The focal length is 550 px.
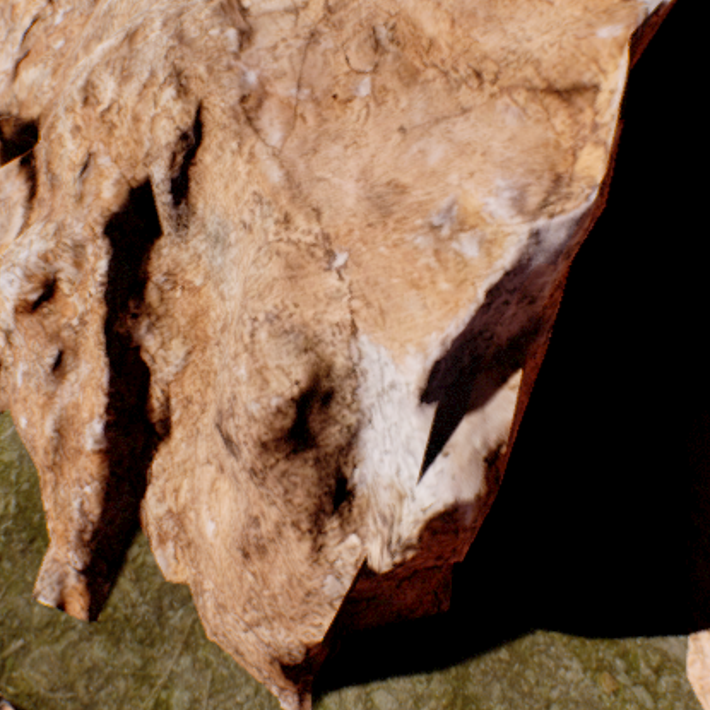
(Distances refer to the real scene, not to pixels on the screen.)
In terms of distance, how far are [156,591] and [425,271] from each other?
1240cm

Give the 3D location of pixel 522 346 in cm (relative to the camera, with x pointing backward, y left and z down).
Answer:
(-1232, -372, -27)

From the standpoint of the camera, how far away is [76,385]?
17356 mm

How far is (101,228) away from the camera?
55.1 ft

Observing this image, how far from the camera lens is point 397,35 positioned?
1497 centimetres

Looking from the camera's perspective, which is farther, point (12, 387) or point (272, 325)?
point (12, 387)

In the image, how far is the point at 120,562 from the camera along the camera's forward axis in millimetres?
17256

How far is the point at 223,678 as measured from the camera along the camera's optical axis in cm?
1609

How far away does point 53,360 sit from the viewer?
1758cm

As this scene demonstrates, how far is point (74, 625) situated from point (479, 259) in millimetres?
15646

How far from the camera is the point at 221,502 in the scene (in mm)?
15166

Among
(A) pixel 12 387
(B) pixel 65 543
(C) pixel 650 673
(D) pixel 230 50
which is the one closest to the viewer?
(C) pixel 650 673

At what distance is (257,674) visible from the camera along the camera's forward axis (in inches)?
622

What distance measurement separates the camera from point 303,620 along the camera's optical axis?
1381 centimetres

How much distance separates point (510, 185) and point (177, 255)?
10486 mm

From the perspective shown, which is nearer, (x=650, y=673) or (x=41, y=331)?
(x=650, y=673)

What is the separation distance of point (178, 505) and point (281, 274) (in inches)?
315

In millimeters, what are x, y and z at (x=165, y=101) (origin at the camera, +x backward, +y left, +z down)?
(-16173, 5969, -7982)

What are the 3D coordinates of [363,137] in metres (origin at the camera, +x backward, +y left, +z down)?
(-14.35, -0.23, -6.00)

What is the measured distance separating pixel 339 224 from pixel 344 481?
5919mm

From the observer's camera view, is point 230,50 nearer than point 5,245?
Yes

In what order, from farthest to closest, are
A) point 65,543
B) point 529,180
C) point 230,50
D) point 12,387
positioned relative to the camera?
point 12,387 → point 65,543 → point 230,50 → point 529,180

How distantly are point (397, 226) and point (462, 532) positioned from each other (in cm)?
660
